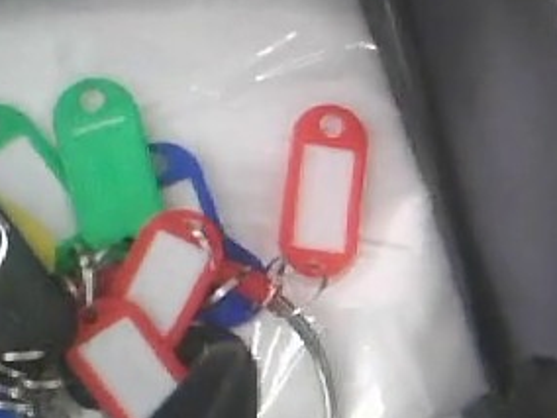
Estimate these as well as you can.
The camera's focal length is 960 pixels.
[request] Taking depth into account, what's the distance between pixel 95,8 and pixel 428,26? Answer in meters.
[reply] 0.088 m
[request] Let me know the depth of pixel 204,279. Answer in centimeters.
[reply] 25.1 cm
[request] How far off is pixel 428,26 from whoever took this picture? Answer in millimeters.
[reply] 255 mm
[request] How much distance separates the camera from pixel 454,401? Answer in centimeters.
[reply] 25.6 cm
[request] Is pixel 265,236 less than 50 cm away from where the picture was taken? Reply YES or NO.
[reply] YES
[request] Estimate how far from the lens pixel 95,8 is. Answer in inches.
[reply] 10.2 in
